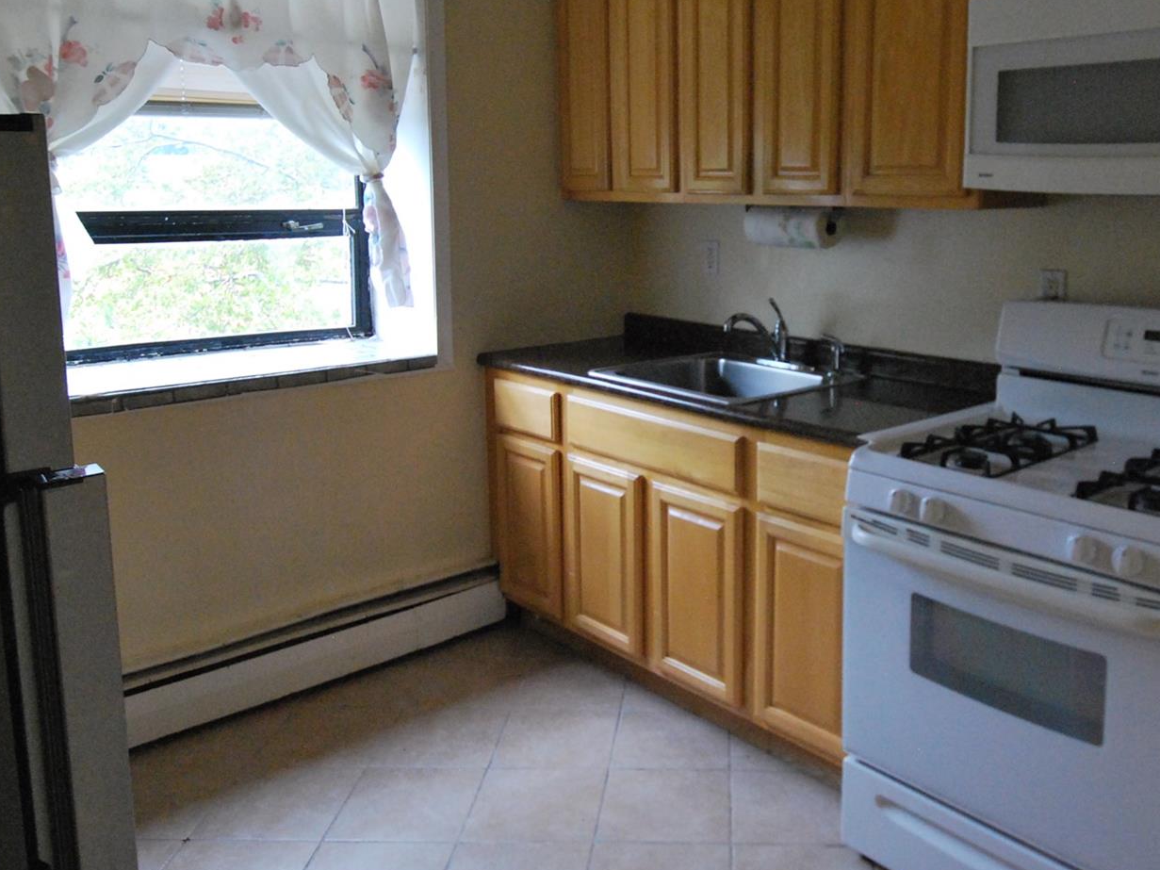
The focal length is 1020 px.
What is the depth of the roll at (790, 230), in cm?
297.0
